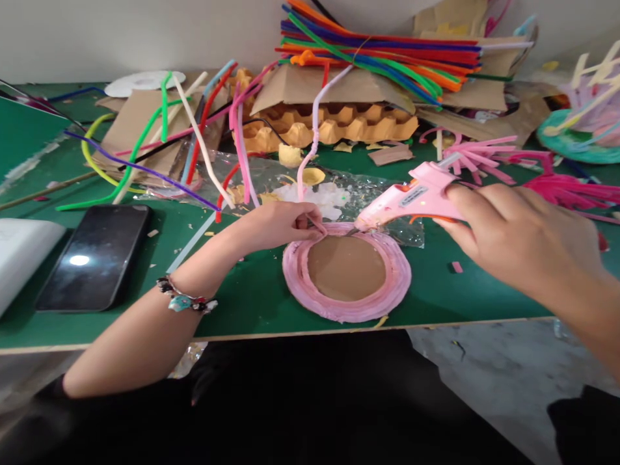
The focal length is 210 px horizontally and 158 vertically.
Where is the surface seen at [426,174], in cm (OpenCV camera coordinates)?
(9.4, -6.3, 18.2)

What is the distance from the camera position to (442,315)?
0.239 meters

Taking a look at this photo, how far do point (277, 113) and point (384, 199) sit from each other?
0.305 m

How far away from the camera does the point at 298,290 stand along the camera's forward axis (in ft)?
0.728

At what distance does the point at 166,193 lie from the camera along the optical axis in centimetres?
26.7

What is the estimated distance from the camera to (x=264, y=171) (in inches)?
11.79

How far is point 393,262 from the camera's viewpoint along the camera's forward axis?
0.250m

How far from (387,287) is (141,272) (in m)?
0.277

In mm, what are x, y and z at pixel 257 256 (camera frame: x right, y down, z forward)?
(-64, 39, 242)

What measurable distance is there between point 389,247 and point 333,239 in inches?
2.67

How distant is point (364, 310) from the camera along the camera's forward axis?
21.8 cm

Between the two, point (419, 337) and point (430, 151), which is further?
point (419, 337)

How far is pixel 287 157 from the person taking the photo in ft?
0.950

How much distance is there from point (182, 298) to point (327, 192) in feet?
0.793

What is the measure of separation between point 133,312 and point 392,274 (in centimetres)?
25.0

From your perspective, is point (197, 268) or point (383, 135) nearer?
point (197, 268)

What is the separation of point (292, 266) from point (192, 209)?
0.171 meters

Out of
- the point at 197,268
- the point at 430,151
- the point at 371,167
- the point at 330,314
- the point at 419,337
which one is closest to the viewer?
the point at 197,268

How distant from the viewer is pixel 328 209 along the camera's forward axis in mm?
286

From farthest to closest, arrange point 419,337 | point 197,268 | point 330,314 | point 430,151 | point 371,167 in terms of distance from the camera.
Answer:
point 419,337 > point 430,151 > point 371,167 > point 330,314 > point 197,268

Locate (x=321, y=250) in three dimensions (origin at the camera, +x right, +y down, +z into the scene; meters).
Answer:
(0.013, 0.028, 0.254)

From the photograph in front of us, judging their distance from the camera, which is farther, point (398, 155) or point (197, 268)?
point (398, 155)

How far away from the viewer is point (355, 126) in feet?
1.071
